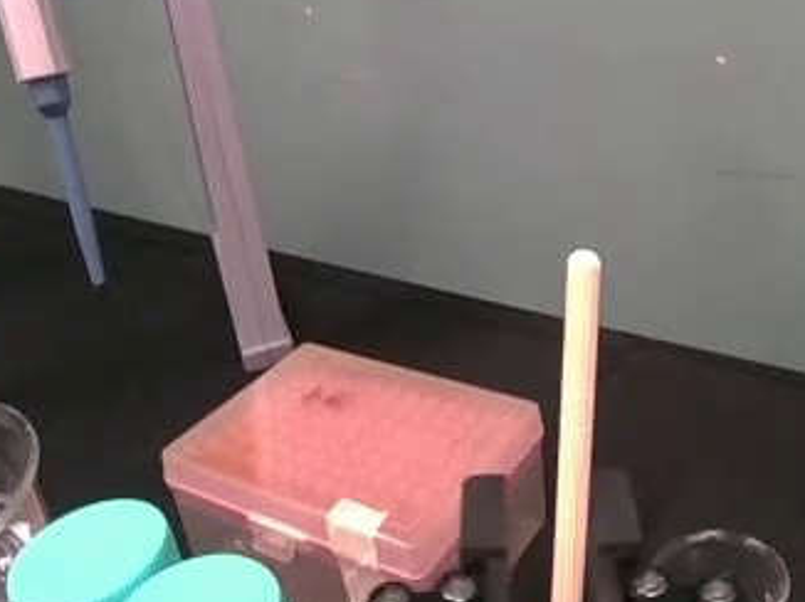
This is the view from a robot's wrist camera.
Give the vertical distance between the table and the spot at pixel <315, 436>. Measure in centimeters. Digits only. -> 5.4
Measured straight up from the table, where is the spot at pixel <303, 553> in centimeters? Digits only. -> 3.7
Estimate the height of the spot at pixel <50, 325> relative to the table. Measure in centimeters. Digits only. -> 0.0
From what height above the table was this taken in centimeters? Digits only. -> 26.7
